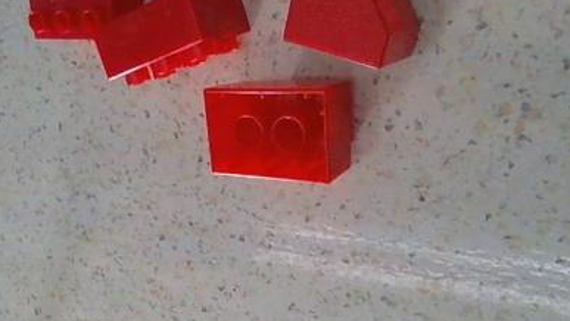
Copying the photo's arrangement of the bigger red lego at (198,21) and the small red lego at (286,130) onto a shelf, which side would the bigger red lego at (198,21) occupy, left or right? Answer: left
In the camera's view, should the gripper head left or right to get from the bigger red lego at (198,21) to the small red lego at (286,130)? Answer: right
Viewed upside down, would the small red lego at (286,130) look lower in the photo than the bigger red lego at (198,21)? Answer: no
